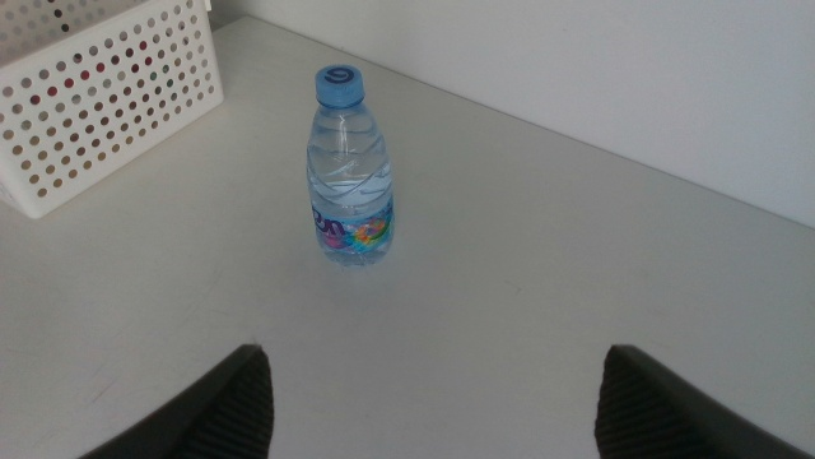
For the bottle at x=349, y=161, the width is 2.4 in.
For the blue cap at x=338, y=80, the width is 1.2 in.
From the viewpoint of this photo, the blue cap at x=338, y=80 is 14.9 in away.
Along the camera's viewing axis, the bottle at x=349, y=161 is 15.7 in out.
